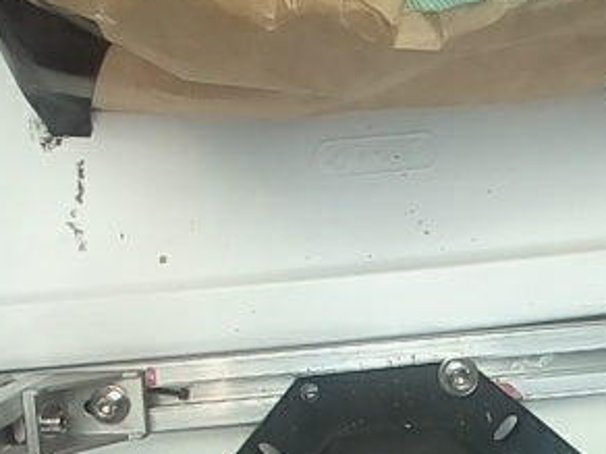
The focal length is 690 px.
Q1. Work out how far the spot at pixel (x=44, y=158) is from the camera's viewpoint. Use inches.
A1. 11.5

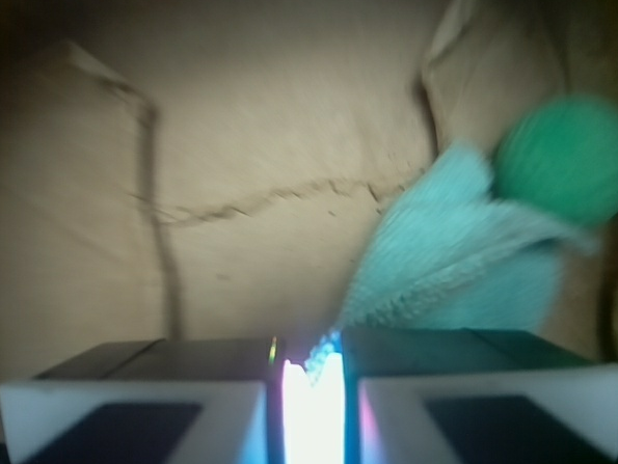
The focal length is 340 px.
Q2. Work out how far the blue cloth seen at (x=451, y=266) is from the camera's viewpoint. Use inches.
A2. 4.2

